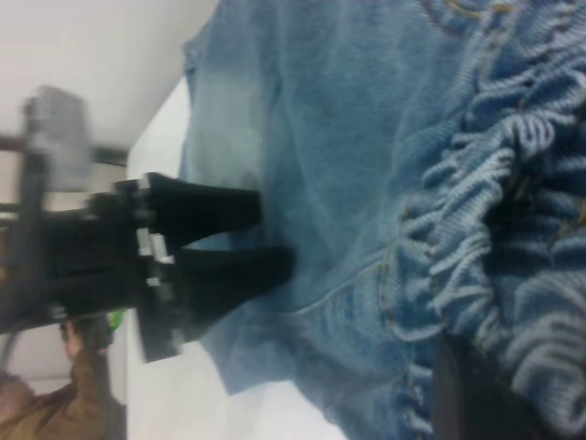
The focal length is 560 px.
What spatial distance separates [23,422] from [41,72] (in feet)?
5.72

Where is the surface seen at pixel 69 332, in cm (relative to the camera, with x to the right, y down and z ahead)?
(-91.0, 44.4, 232.5)

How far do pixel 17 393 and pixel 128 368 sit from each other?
154.0 cm

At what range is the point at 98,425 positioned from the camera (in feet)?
6.52

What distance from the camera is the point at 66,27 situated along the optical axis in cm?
60.1

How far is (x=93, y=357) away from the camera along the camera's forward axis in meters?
2.14

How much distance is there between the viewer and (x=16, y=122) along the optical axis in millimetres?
867

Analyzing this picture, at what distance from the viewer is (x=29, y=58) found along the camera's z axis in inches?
26.03

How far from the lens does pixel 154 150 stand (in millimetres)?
806

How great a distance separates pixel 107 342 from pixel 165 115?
1562 mm

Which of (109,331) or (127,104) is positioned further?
(109,331)

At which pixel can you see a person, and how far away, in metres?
[87, 394], 2.018 metres

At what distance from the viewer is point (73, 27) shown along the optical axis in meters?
0.60

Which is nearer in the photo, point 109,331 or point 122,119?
point 122,119

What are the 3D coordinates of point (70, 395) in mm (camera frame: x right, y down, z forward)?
(-843, 660, 2177)

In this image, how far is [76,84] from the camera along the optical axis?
2.433 feet

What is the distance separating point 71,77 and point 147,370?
0.39 m
